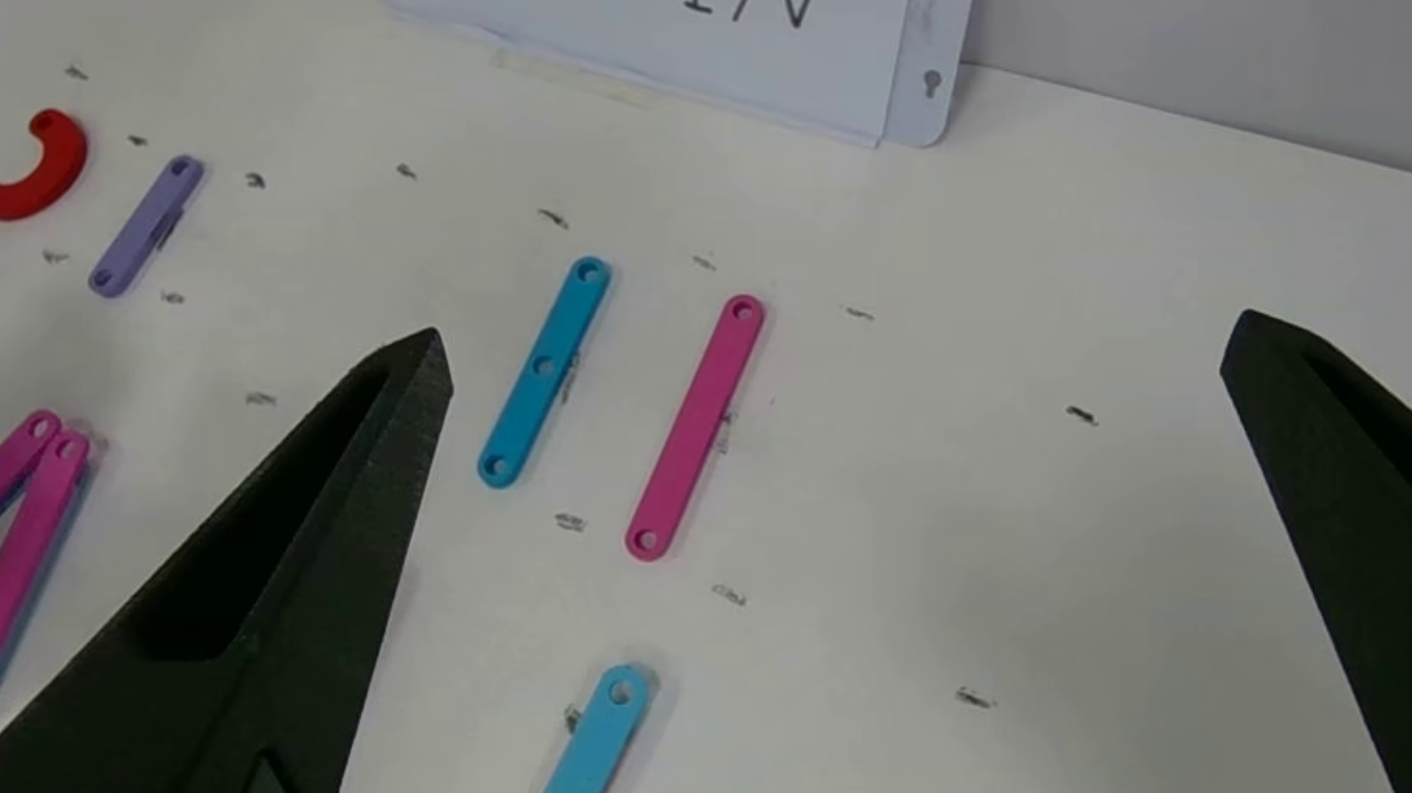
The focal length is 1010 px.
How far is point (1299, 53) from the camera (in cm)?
42.9
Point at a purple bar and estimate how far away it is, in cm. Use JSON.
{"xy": [143, 223], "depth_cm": 52.5}
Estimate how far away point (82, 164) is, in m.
0.556
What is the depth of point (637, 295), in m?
0.478
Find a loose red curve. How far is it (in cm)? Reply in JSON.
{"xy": [62, 171], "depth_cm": 54.7}
